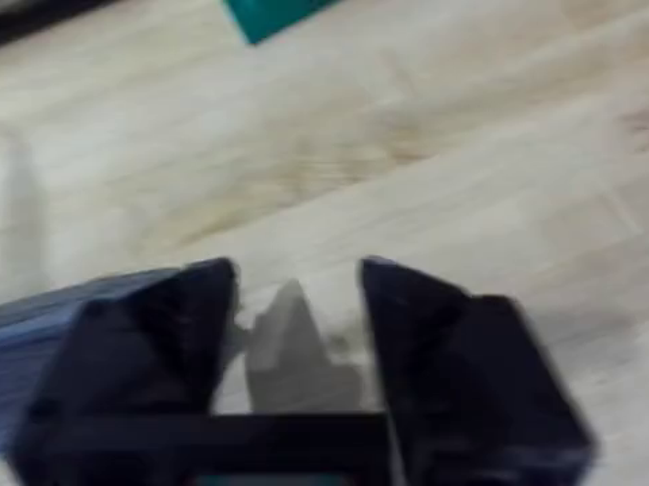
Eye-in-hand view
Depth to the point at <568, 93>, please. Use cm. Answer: 32.9cm
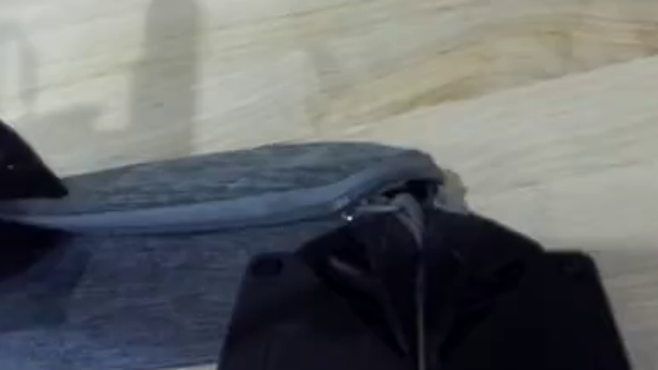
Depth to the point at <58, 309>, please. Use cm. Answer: 24.3cm
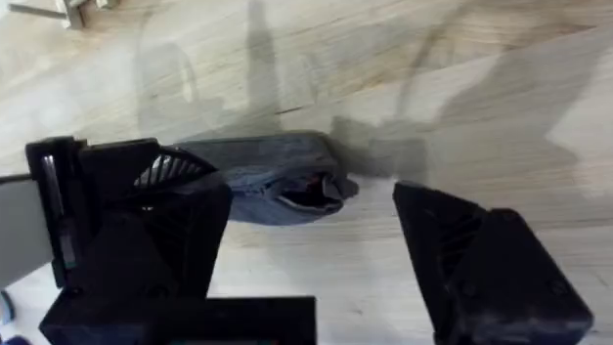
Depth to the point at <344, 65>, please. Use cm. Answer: 30.8cm
